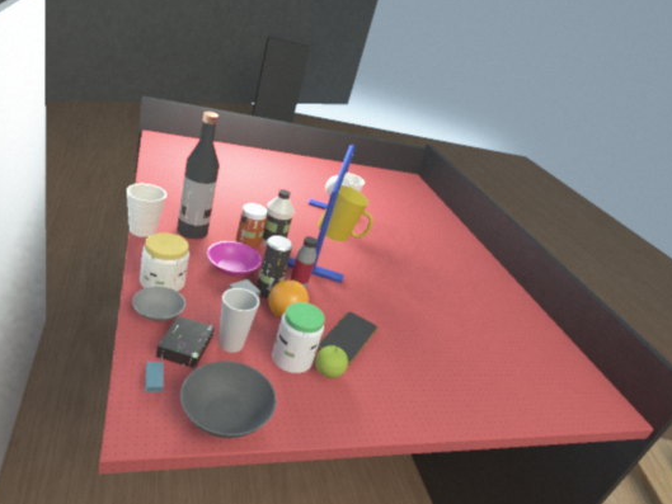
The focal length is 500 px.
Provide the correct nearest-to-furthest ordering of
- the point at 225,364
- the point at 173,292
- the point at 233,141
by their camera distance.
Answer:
the point at 225,364, the point at 173,292, the point at 233,141

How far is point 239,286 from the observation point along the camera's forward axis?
3.383 feet

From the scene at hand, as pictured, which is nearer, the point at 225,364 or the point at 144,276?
the point at 225,364

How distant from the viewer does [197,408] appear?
79.5cm

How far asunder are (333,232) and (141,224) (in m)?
0.44

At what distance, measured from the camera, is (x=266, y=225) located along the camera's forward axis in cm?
125.8

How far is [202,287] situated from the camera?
3.502ft

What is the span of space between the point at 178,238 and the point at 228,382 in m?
0.33

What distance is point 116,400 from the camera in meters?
0.78

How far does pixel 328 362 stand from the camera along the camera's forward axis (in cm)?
91.3

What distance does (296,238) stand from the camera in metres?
1.36

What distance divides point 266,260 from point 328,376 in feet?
0.91

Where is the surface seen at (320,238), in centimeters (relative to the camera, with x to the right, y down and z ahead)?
(-3.9, -3.3, 118.3)

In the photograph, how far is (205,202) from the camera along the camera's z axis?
1172mm

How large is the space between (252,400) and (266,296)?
29.3cm

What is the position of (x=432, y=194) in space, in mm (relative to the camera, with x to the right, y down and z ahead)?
(365, -219, 1934)

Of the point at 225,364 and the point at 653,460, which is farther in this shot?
the point at 653,460
